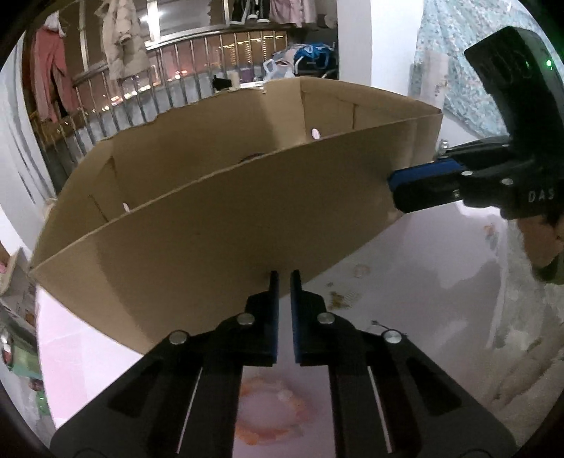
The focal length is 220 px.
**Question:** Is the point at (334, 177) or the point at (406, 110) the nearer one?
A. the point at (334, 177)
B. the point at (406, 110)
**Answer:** A

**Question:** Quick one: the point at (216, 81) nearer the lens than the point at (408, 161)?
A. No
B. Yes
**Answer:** A

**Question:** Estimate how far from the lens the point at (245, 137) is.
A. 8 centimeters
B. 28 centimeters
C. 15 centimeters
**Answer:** B

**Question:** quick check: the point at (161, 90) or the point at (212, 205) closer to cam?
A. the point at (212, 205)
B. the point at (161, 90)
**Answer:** A

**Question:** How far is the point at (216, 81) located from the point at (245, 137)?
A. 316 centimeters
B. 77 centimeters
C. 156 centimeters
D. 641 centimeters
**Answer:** C

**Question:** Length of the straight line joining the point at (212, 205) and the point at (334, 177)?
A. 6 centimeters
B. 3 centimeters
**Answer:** A

